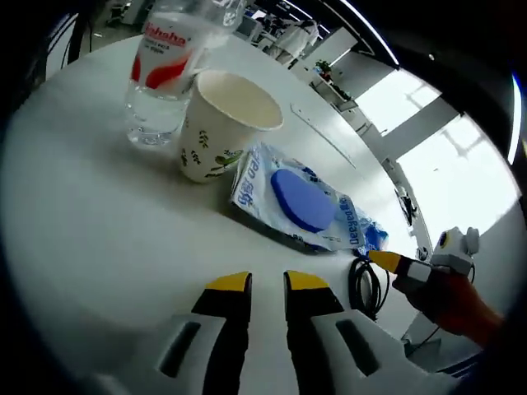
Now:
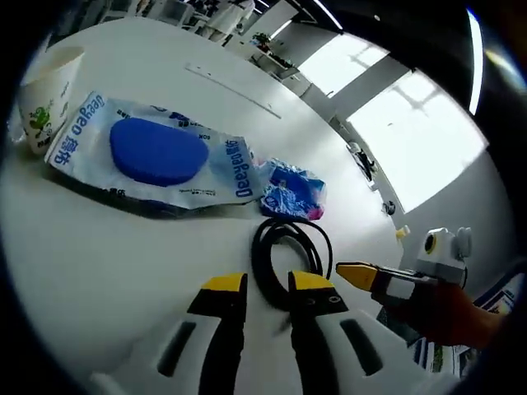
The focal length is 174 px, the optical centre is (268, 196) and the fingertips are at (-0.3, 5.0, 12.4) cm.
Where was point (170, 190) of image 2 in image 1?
[318, 236]
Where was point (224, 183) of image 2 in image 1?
[344, 233]
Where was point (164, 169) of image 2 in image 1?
[313, 219]
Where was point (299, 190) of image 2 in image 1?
[370, 236]
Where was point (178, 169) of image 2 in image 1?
[319, 219]
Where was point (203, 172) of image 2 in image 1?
[332, 223]
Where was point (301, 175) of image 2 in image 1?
[373, 226]
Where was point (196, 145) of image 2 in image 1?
[326, 201]
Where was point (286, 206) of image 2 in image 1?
[365, 249]
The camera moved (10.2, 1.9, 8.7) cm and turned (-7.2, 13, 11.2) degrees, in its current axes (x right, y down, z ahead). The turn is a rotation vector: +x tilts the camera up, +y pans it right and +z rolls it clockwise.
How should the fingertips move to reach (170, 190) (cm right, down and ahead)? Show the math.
Same point in image 1: (318, 236)
Lens distortion: too large to triangulate
Estimated depth ≈ 13.0 cm
Right of the camera ≈ -8.2 cm
Down from the camera ≈ -0.5 cm
From the fingertips = (right, down, depth) - fingertips = (-8.2, -0.5, 13.0) - (-0.3, 5.0, 12.4) = (-7.9, -5.5, 0.6) cm
Between the fingers? no
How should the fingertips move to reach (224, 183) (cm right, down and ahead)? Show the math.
Same point in image 1: (344, 233)
Lens distortion: too large to triangulate
Estimated depth ≈ 16.9 cm
Right of the camera = (x - centre x) × depth / focal length = (224 - 268) × 16.9 / 174 = -4.3 cm
Down from the camera = (y - centre y) × depth / focal length = (183 - 196) × 16.9 / 174 = -1.3 cm
From the fingertips = (right, down, depth) - fingertips = (-4.3, -1.3, 16.9) - (-0.3, 5.0, 12.4) = (-4.0, -6.3, 4.5) cm
Between the fingers? no
